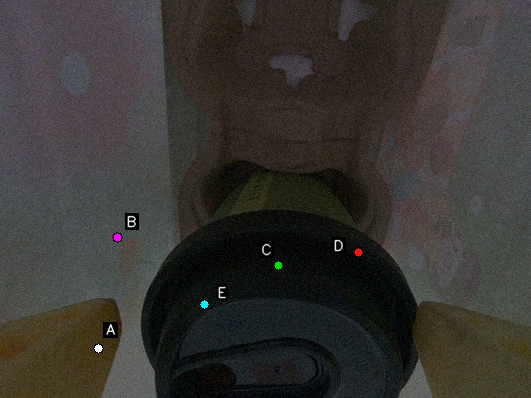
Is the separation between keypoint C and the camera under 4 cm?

No.

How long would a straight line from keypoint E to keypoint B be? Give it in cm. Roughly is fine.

12 cm.

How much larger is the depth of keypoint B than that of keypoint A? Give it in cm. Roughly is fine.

10 cm.

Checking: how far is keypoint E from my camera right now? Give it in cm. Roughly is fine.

8 cm.

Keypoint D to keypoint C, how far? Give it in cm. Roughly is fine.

2 cm.

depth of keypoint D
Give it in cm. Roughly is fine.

9 cm.

